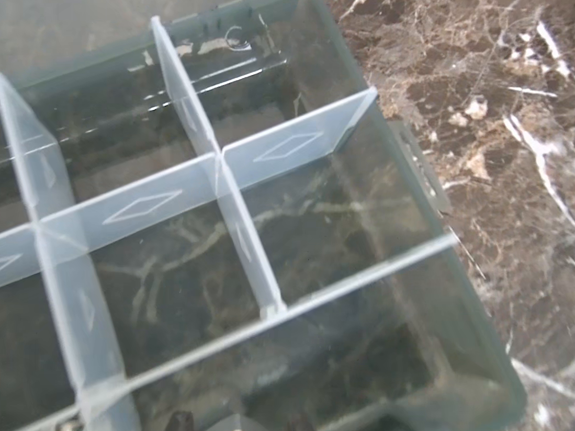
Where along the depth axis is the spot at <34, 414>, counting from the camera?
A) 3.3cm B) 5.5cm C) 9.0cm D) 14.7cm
D
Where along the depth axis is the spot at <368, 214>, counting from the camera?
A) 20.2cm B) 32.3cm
A
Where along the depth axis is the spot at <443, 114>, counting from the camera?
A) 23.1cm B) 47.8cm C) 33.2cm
A
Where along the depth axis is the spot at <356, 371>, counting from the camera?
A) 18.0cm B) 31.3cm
A
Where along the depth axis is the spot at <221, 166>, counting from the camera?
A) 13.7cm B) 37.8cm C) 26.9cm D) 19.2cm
A
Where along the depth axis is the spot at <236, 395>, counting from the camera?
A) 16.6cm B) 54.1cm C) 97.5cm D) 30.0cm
A
